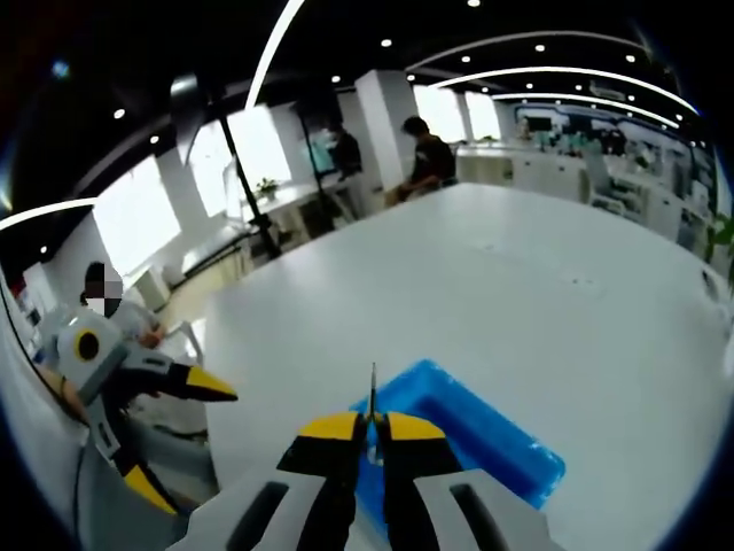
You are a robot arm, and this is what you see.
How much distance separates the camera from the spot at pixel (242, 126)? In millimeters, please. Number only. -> 2900
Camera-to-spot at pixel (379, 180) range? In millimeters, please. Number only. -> 4207
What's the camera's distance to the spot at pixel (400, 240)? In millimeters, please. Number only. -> 592
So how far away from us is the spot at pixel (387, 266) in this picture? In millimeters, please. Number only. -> 498
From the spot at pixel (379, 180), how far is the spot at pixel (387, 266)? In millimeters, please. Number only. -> 4255
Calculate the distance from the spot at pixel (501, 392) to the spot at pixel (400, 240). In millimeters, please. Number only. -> 450
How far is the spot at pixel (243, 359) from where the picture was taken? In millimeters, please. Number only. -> 357
